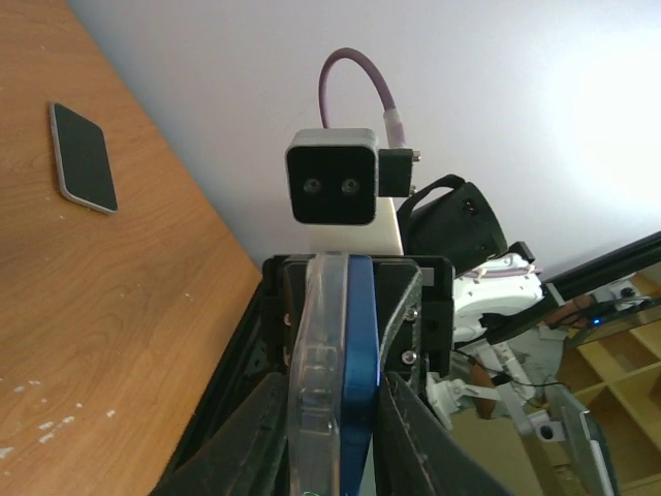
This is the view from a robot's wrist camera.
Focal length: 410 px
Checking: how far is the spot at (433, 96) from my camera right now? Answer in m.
0.682
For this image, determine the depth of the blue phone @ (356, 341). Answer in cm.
9.3
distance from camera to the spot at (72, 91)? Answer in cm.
54.3
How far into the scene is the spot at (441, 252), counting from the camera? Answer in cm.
27.0
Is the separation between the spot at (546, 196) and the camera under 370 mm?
No
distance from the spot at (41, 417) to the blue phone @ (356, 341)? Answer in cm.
34.3
